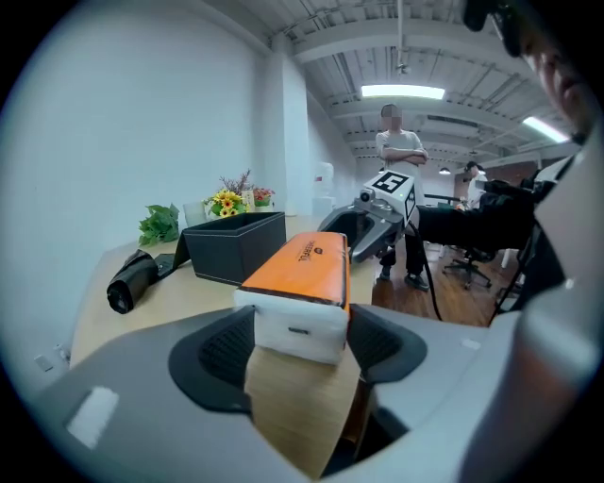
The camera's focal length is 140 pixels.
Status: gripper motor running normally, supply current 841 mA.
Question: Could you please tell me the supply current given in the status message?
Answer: 841 mA

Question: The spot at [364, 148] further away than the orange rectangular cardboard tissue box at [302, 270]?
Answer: yep

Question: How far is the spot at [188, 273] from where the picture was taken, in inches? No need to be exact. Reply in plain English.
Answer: The scene depth at the spot at [188, 273] is 10in.

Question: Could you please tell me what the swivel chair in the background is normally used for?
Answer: Sitting on

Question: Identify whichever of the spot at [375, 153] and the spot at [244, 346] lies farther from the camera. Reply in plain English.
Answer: Looking at the spot at [375, 153] and the spot at [244, 346], the one further back is the spot at [375, 153].

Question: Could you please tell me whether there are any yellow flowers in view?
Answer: Yes, there are.

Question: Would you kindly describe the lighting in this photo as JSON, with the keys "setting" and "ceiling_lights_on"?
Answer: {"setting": "indoor", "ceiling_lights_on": true}

